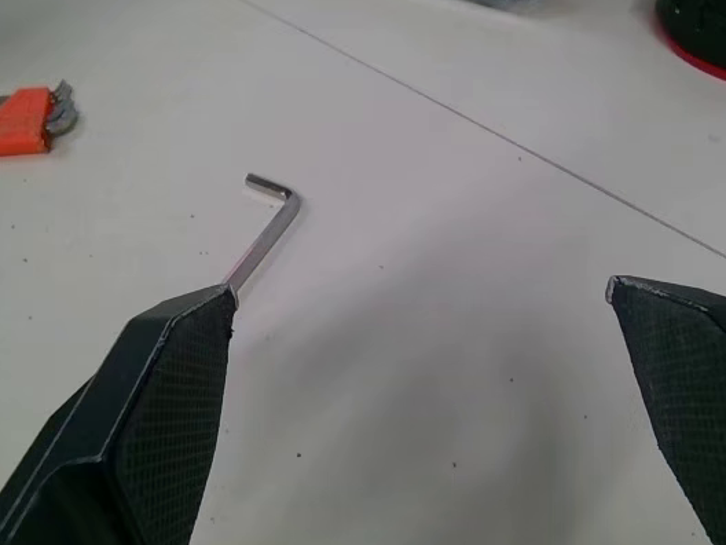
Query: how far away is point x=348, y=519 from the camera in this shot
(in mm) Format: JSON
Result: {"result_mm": 133}
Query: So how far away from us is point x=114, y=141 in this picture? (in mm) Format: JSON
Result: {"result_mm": 240}
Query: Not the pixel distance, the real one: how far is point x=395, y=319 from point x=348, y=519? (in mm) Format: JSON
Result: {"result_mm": 68}
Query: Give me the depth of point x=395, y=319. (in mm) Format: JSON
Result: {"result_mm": 182}
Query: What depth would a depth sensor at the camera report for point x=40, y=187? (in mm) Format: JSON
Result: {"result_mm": 219}
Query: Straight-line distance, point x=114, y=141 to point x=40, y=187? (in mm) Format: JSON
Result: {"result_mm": 38}
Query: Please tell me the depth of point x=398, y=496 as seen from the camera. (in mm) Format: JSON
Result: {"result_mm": 140}
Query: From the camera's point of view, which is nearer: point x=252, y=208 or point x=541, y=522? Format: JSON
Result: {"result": "point x=541, y=522"}
